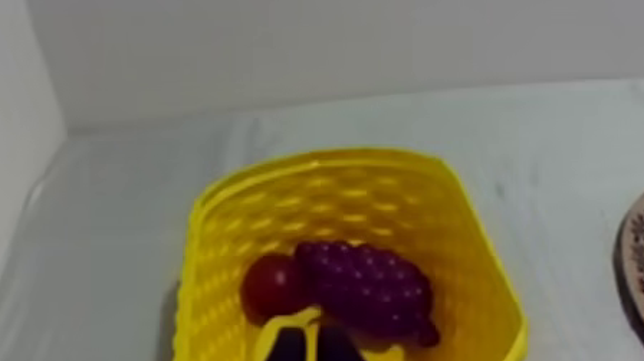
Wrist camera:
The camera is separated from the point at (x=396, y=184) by 40.8 cm.
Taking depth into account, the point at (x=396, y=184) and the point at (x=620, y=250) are 21.5 cm apart.
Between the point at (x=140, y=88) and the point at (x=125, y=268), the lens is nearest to the point at (x=125, y=268).
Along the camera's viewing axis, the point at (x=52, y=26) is 62.7 cm out.
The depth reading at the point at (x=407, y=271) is 39.0 cm.
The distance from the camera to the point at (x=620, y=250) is 43.2 cm.
